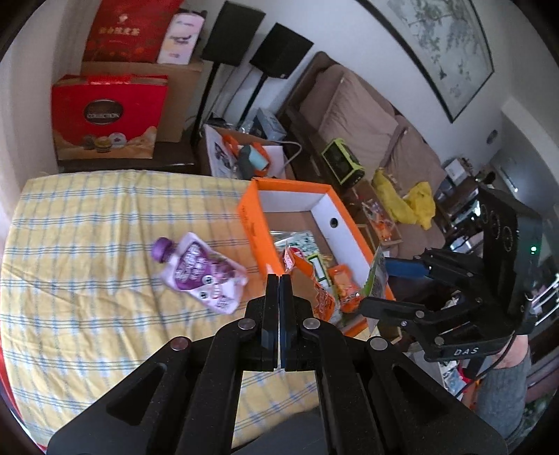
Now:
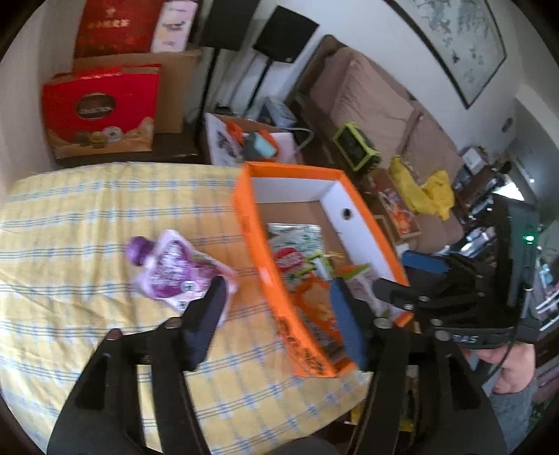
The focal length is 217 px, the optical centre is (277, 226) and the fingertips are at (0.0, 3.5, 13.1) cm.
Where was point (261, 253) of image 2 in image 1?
[271, 254]
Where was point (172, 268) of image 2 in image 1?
[193, 265]
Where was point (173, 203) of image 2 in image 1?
[187, 209]
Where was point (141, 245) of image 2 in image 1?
[166, 245]
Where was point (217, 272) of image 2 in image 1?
[231, 268]
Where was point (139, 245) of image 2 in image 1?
[163, 245]
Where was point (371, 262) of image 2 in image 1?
[355, 264]
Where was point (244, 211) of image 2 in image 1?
[250, 219]
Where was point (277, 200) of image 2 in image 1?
[276, 209]
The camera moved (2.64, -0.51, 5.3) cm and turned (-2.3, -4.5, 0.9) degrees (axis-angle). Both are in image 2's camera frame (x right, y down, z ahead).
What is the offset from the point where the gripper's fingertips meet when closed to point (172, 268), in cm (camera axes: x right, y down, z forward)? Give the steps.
Same point in image 1: (193, 265)
Lens distortion: too large to triangulate
Depth: about 19.8 cm
Right of the camera: about -10.5 cm
Down from the camera: about 4.2 cm
From the fingertips = (right, down, depth) - fingertips = (-10.5, 4.2, 19.8) - (0.0, 3.5, 13.1) = (-10.5, 0.7, 6.7) cm
Between the fingers? no
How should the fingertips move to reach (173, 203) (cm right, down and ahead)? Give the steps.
Same point in image 1: (187, 209)
Lens distortion: too large to triangulate
Depth: about 26.3 cm
Right of the camera: about -13.8 cm
Down from the camera: about -3.1 cm
From the fingertips = (right, down, depth) - fingertips = (-13.8, -3.1, 26.3) - (0.0, 3.5, 13.1) = (-13.8, -6.6, 13.2) cm
Between the fingers? no
